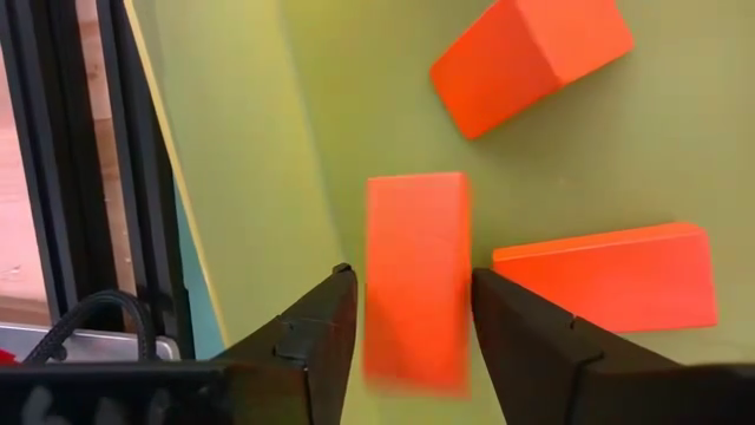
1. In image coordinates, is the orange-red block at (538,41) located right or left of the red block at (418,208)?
right
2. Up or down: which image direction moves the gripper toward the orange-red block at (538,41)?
up
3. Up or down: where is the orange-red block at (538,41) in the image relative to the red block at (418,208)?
up
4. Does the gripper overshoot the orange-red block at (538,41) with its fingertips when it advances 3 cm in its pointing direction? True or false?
true
